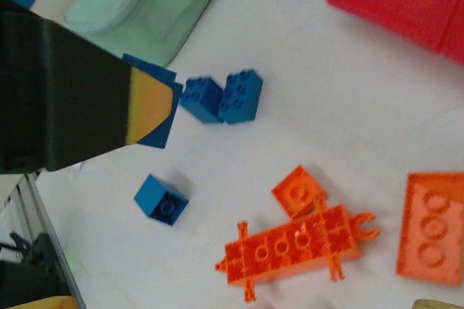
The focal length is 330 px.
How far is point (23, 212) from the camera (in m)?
0.58
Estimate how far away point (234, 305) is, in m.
0.26
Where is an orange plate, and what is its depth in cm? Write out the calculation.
Pixel: (432, 240)
Opposite edges: (428, 280), (435, 172)
Apparent size = √((435 − 428)² + (280 − 172)²) = 108 px
Physical size ≈ 6.3 cm
Depth = focal length × physical size / apparent size = 330 × 6.3 / 108 = 19.2 cm
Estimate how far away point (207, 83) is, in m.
0.32
